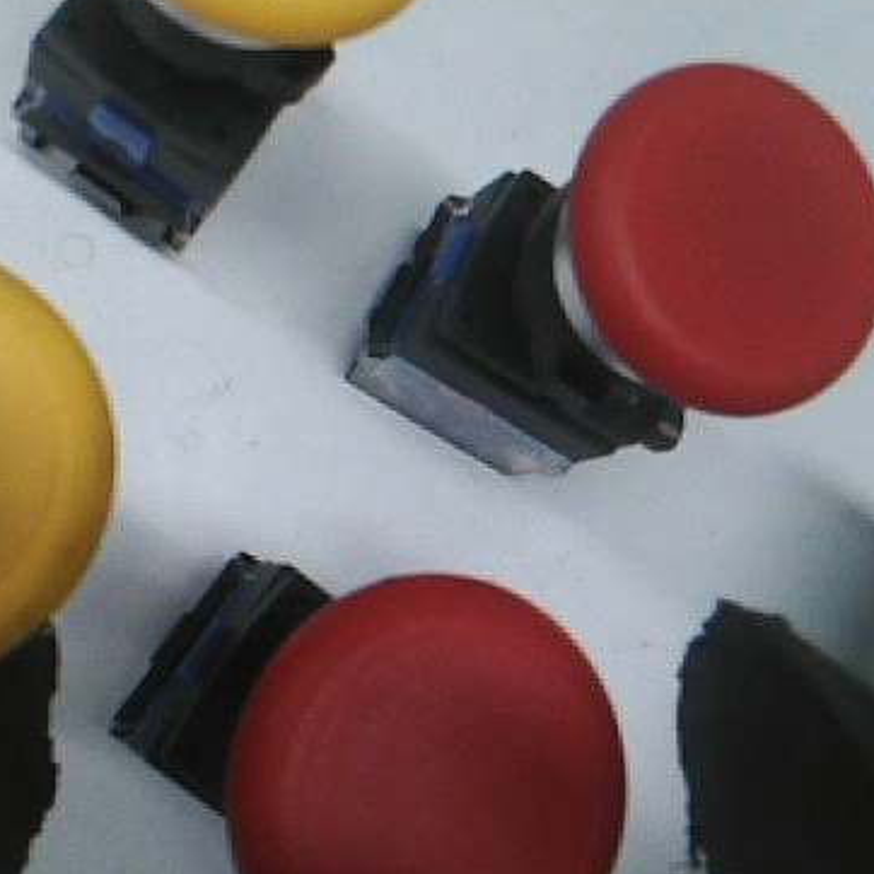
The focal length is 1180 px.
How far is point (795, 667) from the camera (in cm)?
10.1
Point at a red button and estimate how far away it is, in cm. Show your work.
Location: (727, 225)
Edges: (681, 67), (775, 410)
Apparent size = √((775 - 681)² + (410 - 67)²) = 356 px
Real size ≈ 3.8 cm
Depth = focal length × real size / apparent size = 1180 × 3.8 / 356 = 12.6 cm
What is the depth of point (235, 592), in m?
0.157
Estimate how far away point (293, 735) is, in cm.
10.3
